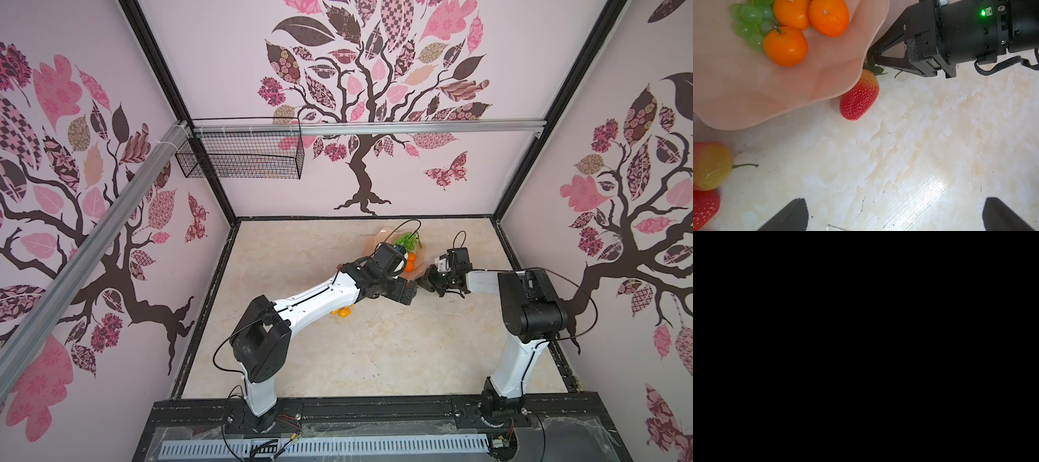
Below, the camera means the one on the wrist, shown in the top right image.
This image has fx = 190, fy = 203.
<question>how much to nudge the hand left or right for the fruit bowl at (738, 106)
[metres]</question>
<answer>For the fruit bowl at (738, 106): 0.130 metres to the left.</answer>
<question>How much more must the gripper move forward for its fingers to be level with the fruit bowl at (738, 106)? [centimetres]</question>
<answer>7.9 centimetres in the pointing direction.</answer>
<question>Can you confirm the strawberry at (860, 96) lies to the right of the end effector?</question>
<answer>no</answer>
